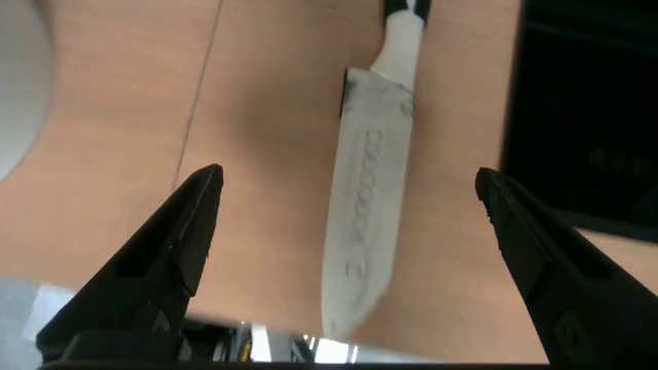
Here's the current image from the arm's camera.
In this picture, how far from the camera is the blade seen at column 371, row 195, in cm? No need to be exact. 19 cm.
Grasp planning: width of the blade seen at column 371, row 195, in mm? 39 mm.
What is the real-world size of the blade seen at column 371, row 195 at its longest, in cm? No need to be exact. 15 cm.
